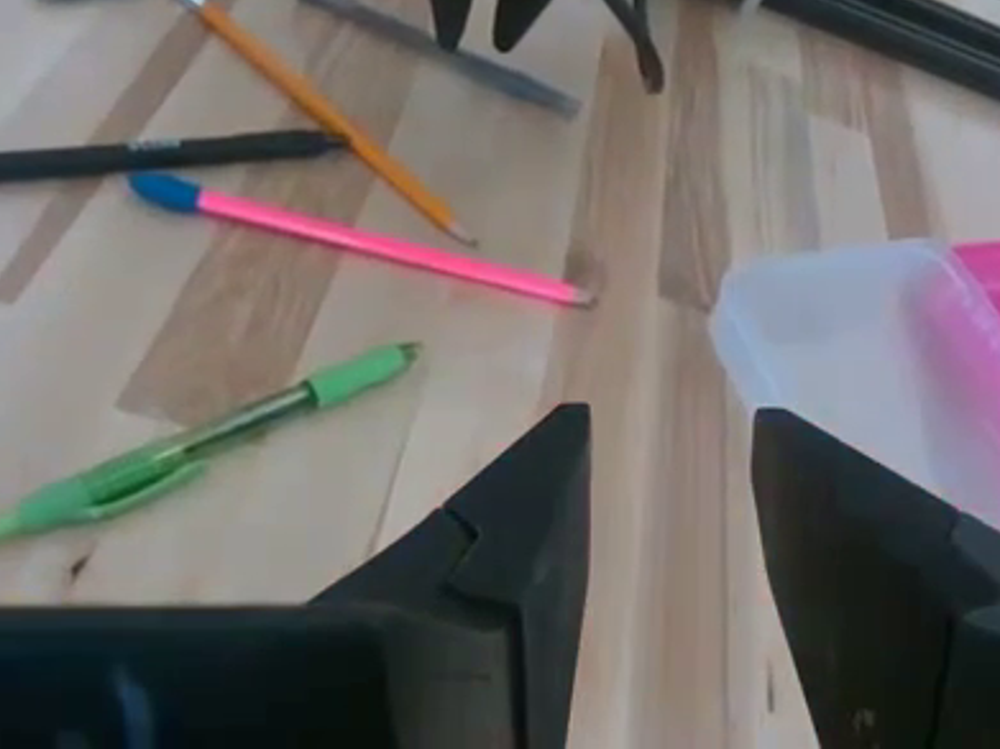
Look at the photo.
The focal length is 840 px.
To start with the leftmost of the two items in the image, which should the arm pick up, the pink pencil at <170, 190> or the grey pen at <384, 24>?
The pink pencil

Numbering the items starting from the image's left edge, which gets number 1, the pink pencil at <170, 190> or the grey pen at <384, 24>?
The pink pencil

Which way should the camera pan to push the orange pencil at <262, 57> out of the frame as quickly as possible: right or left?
Right

